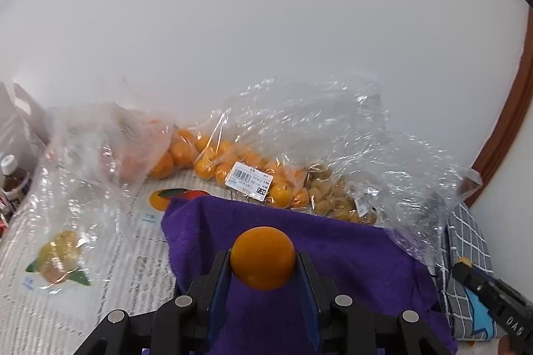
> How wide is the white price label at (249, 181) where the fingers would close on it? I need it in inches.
1.5 in, roughly.
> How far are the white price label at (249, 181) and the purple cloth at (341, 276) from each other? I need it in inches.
Just about 6.7 in.
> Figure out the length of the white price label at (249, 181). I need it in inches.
Somewhere around 2.3 in.
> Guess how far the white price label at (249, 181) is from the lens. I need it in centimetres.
It's roughly 30.5 cm from the lens.
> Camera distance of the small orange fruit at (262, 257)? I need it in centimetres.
10.5 cm, roughly.
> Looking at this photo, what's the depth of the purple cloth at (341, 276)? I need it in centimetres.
Roughly 25.7 cm.
